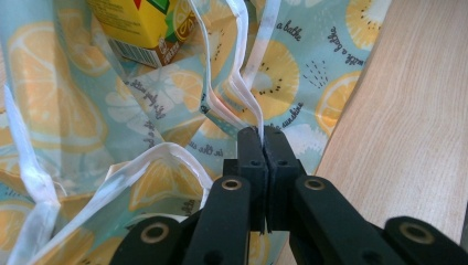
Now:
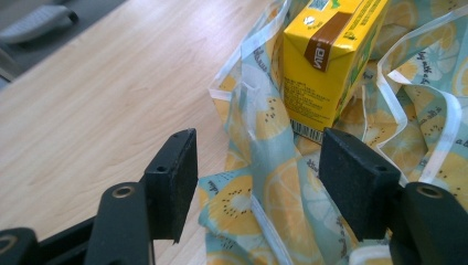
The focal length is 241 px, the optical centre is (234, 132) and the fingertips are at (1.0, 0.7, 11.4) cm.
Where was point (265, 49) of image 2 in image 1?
out of view
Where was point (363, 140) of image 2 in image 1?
[208, 55]
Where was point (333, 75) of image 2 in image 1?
out of view
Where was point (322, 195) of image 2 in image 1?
[133, 103]
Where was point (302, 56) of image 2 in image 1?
out of view
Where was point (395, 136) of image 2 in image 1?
[238, 37]
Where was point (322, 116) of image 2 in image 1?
[132, 22]
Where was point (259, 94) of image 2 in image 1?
out of view
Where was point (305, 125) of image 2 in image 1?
[131, 44]
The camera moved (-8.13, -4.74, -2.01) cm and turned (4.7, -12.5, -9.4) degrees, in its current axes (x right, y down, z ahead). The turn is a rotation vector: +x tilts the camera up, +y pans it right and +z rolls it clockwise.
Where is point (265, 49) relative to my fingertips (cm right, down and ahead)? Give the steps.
Match in image 1: out of view, so can't triangulate
Estimated depth ~ 13.8 cm
Right of the camera = (x - centre x) * depth / focal length = (265 - 234) * 13.8 / 241 = 1.8 cm
Down from the camera = (y - centre y) * depth / focal length = (49 - 132) * 13.8 / 241 = -4.8 cm
Offset = (right, down, depth) - fingertips = (1.8, -4.8, 13.8) - (1.0, 0.7, 11.4) = (0.8, -5.5, 2.4) cm
Would closing now pinch that exact spot? no
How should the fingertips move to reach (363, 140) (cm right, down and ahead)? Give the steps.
Match in image 1: (208, 55)
Lens distortion: small
With the camera's turn undone = (208, 55) rotated by (-4.7, 12.5, 9.4) degrees = (272, 77)
Parallax in x = 272 - 363 = -91 px
Pixels from centre = 272 - 234 = 38 px
Depth = (focal length * move right - pixels from centre * move ahead) / parallax = (241 * (-8.13) - 38 * (-2.01)) / (-91) = (-1959.33 - (-76.38)) / (-91) = -1882.95 / (-91) = 20.7 cm
Right of the camera = (x - centre x) * depth / focal length = (363 - 234) * 20.7 / 241 = 11.1 cm
Down from the camera = (y - centre y) * depth / focal length = (140 - 132) * 20.7 / 241 = 0.7 cm
Offset = (right, down, depth) - fingertips = (11.1, 0.7, 20.7) - (1.0, 0.7, 11.4) = (10.1, 0.0, 9.3) cm
Would closing now pinch that exact spot? no
